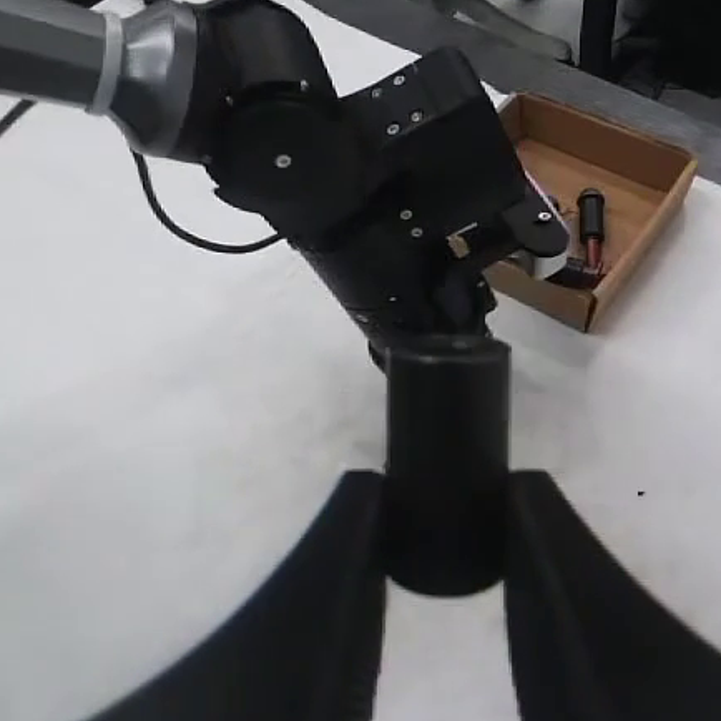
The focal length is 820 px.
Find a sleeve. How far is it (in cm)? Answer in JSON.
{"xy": [446, 442], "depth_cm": 11.2}
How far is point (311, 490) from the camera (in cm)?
48.6
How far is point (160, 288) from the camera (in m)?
0.589
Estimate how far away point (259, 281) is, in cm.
58.8
